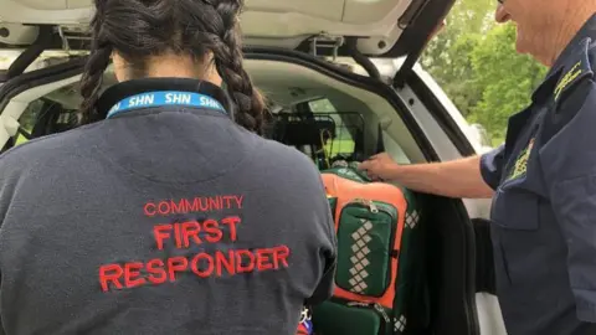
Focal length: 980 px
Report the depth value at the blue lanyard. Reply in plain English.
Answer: About 1.22 m.
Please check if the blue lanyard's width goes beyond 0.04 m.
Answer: No
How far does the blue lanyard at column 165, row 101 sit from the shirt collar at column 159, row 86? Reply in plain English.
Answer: Looks like 0.02 m.
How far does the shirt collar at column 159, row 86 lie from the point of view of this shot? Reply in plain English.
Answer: That's 1.22 m.
